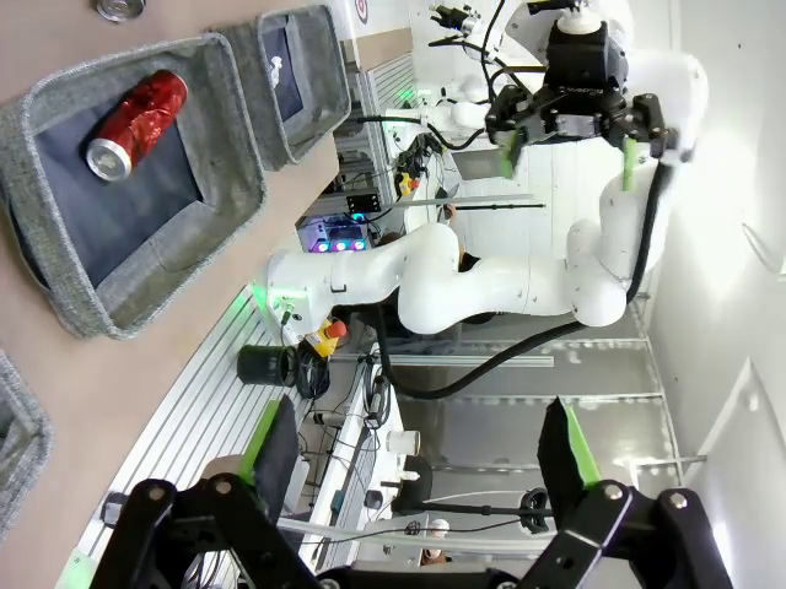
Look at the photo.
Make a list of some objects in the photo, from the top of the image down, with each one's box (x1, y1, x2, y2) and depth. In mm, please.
1. gray fabric bin: [217, 5, 351, 171], 772 mm
2. gray fabric bin: [0, 34, 265, 339], 369 mm
3. red soda can: [86, 70, 188, 182], 335 mm
4. black cylindrical cup: [237, 345, 298, 387], 832 mm
5. white paper cup: [386, 431, 420, 456], 1412 mm

